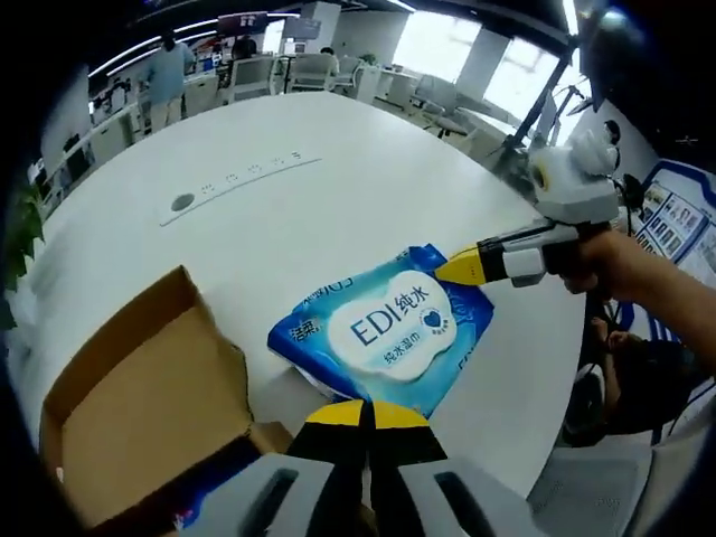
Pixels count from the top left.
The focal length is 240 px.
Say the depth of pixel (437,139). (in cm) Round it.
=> Roughly 59 centimetres.
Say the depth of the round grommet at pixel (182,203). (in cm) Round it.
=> Roughly 25 centimetres.
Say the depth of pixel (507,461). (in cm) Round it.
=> Roughly 17 centimetres.
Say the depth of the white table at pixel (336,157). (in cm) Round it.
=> Roughly 38 centimetres.
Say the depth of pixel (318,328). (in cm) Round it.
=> Roughly 15 centimetres.
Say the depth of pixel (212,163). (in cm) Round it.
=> Roughly 31 centimetres.
